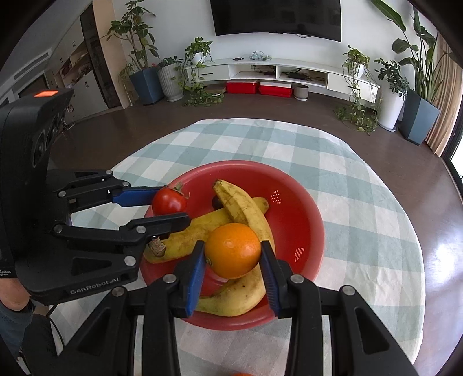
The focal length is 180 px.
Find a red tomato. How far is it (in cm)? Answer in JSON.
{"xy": [168, 202], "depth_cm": 14.1}
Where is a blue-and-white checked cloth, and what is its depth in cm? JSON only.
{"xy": [362, 188], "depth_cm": 24.5}
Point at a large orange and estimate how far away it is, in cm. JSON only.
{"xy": [233, 250], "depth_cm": 9.8}
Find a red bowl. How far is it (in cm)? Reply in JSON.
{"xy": [307, 220], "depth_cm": 17.1}
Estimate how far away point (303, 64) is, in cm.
123.5
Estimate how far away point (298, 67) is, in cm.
122.0
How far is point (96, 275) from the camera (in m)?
0.07
